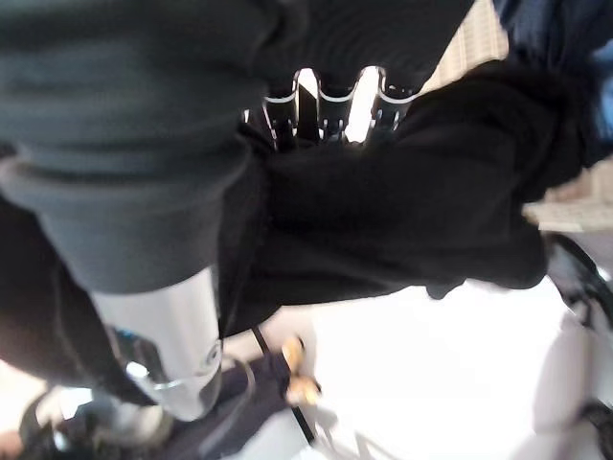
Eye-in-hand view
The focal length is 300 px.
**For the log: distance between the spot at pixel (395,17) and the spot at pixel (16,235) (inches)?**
They're about 4.9 in apart.

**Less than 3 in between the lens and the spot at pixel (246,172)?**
no

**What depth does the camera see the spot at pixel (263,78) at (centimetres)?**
Roughly 6.8 cm.

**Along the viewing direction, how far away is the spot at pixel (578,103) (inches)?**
Its depth is about 5.6 in.

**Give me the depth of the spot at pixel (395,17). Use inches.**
That's 2.5 in.

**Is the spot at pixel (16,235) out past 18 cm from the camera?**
no

